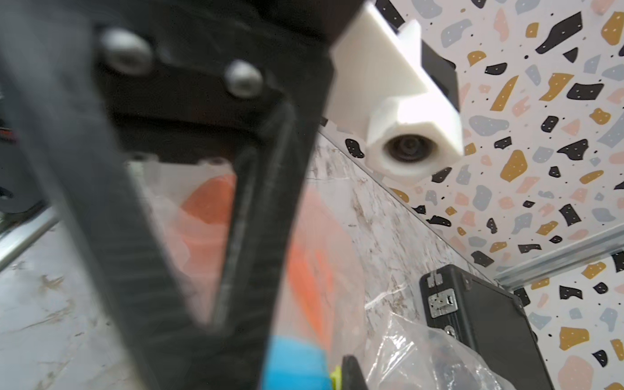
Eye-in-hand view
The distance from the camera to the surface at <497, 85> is 47 cm.
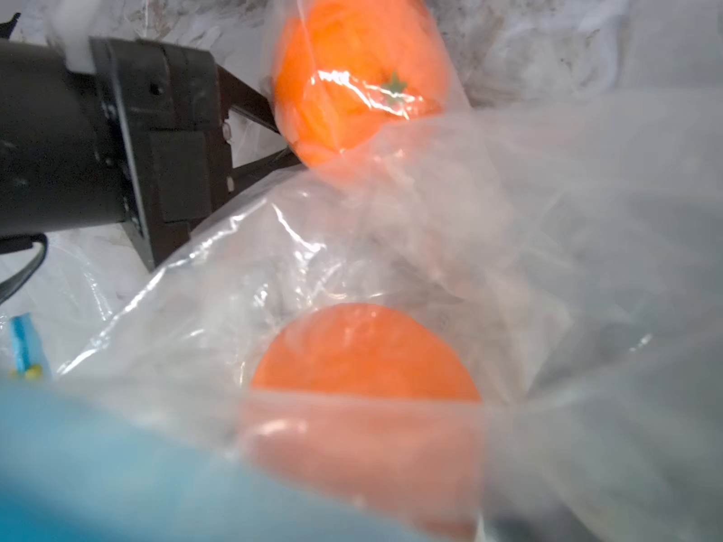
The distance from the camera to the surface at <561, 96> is 15 cm.
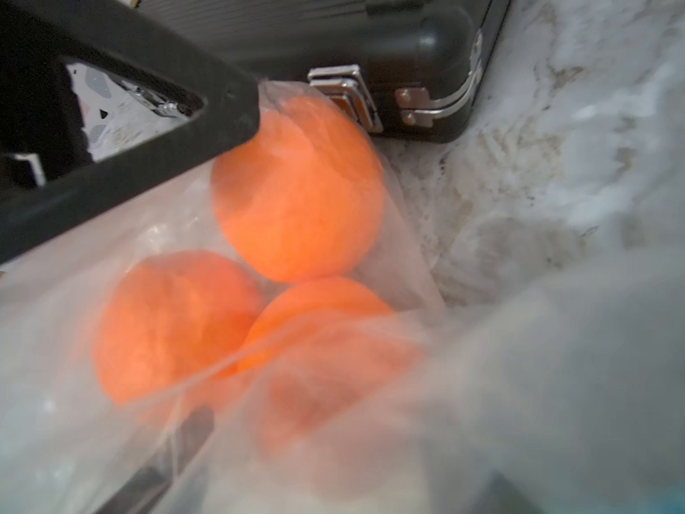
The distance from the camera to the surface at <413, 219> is 15 cm.
